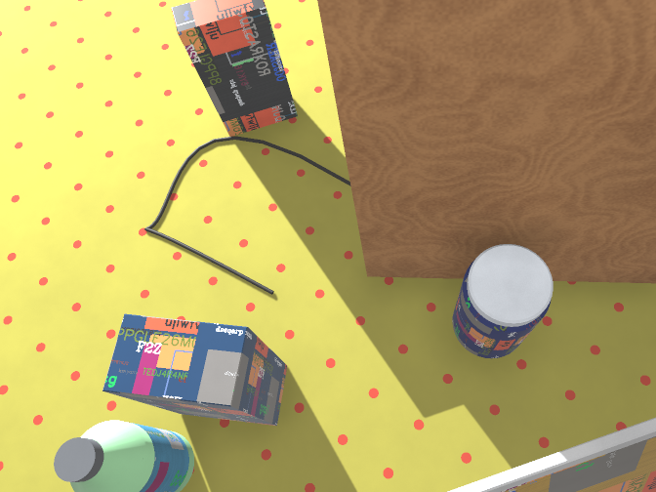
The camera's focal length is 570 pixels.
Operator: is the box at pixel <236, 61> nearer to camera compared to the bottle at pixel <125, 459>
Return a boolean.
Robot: False
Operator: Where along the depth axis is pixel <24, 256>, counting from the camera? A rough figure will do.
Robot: 0.68 m
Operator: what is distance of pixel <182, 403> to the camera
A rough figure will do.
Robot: 0.46 m
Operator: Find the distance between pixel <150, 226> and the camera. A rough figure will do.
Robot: 0.67 m
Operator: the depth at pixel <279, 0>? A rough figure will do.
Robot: 0.78 m
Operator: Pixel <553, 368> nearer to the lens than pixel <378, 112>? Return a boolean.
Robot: False
